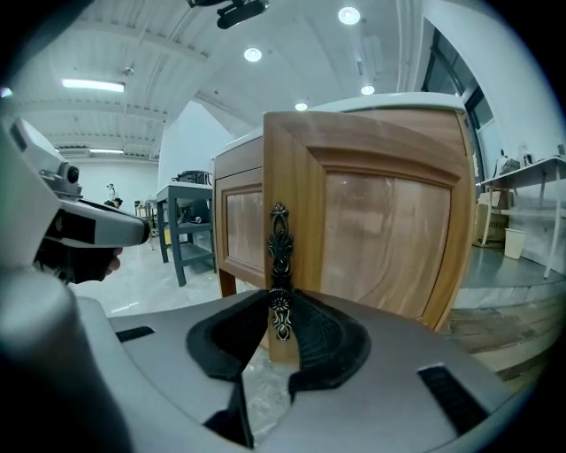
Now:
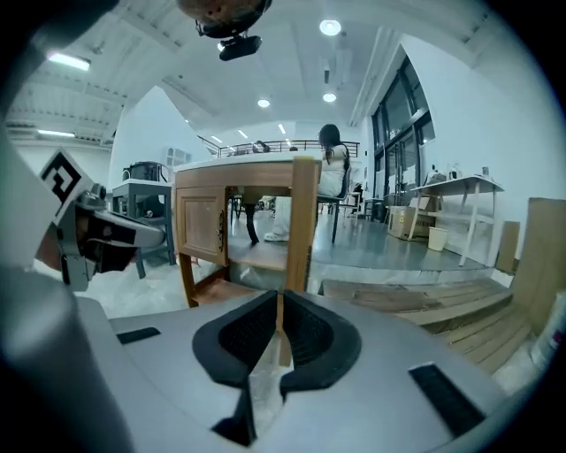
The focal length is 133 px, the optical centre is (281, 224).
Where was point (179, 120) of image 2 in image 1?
[223, 134]
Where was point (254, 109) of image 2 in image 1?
[293, 113]
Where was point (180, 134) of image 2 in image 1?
[225, 144]
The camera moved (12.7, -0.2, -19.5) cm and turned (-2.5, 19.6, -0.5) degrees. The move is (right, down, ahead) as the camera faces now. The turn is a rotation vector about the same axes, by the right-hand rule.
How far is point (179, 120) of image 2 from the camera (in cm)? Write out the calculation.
Match in image 1: (223, 134)
Lens distortion: too large to triangulate
Depth by eye ≈ 290.1 cm
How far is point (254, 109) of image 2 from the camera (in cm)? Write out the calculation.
Match in image 1: (293, 113)
Lens distortion: too large to triangulate
Depth by eye ≈ 501.4 cm
